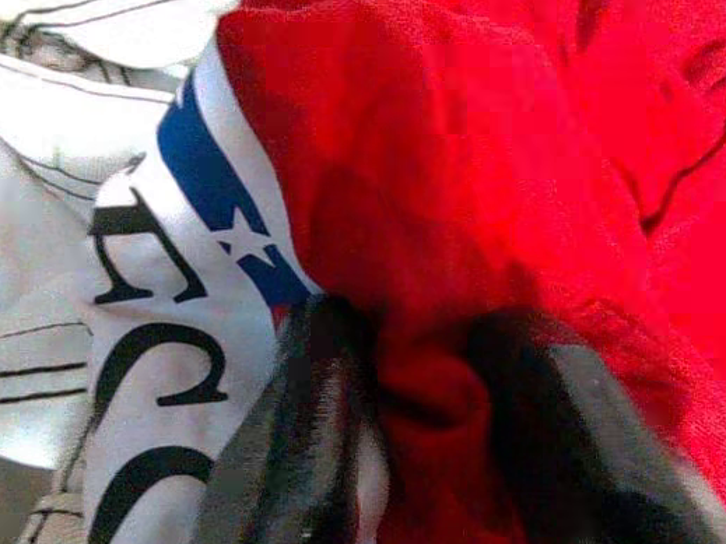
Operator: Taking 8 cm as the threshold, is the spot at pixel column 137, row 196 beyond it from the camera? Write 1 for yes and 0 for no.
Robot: 1
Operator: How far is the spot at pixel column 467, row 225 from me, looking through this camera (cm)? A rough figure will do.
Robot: 9 cm from the camera.
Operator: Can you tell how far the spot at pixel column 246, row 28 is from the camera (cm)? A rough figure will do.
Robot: 8 cm from the camera.
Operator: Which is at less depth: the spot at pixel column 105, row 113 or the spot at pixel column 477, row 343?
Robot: Closer: the spot at pixel column 477, row 343
